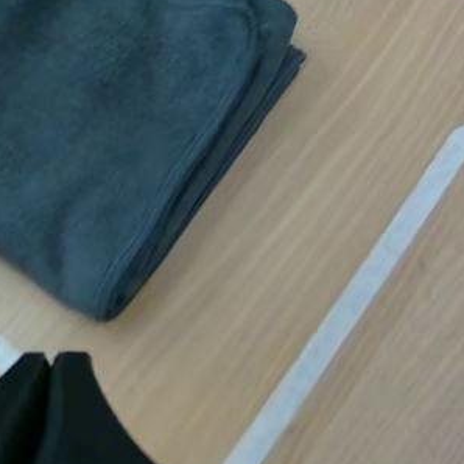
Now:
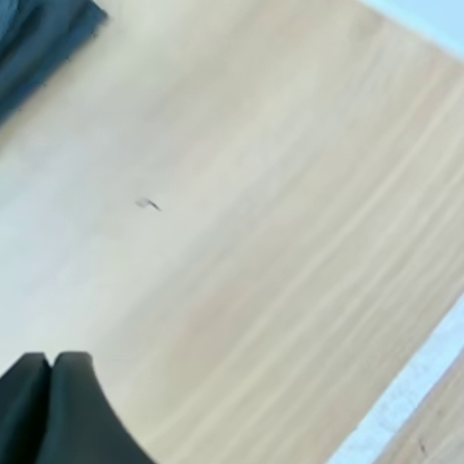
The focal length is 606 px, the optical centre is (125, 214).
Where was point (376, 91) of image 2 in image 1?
[354, 1]
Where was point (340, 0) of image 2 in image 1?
out of view
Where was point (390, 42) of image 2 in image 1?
out of view
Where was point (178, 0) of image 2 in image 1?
out of view
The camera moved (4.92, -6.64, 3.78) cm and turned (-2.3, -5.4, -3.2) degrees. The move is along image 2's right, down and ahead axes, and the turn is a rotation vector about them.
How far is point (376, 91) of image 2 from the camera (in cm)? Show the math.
Same point in image 1: (354, 1)
Lens distortion: small
Without the rotation = (354, 1) rotated by (2.3, 5.4, 3.2) degrees = (439, -21)
Shift in y = -21 - 91 = -112 px
Pixels from centre = -21 - 214 = -235 px
Depth = (focal length · move down - pixels from centre · move ahead) / shift = (606 · (-6.64) - (-235) · 3.78) / (-112) = (-4023.84 - (-888.3)) / (-112) = -3135.54 / (-112) = 28.0 cm
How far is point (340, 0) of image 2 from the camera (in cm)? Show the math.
Same point in image 1: out of view, so can't triangulate
Depth by eye ≈ 29.4 cm
